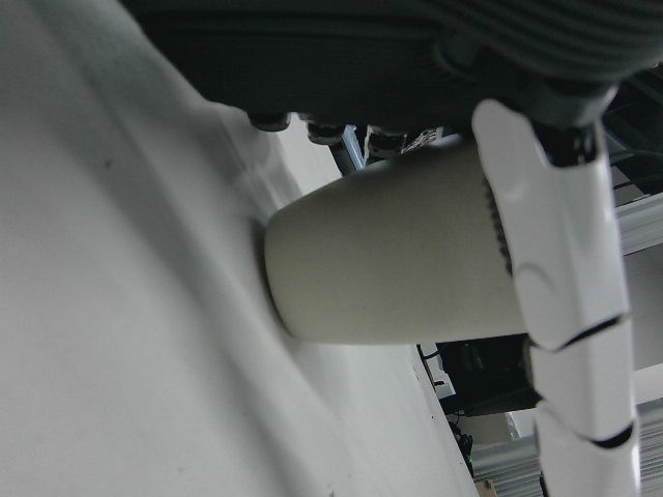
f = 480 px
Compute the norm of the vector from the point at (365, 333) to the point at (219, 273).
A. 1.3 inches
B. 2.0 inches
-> B.
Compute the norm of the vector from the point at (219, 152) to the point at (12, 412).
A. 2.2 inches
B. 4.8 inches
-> B.
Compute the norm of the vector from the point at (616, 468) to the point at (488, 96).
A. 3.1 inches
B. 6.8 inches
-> A.
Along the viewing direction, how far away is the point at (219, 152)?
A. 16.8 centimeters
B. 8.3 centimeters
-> A.
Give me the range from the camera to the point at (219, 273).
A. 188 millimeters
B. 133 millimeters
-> B.
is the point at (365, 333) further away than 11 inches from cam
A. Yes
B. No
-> B.
